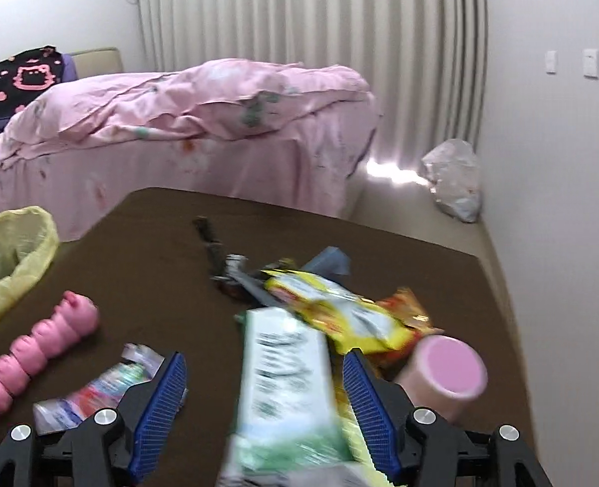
Input: From where the camera is, is the surface at (460, 180) the more distant one compared to the surface at (396, 190)?
[A] No
[B] Yes
Output: A
Input: How far does the surface at (348, 156) lie from the point of view of this shot?
[A] 3.21 metres
[B] 1.66 metres
[C] 0.86 metres
Output: C
Input: Guess how far the surface at (96, 59) is from the lens.
[A] 0.81 metres
[B] 0.38 metres
[C] 1.75 metres
Output: C
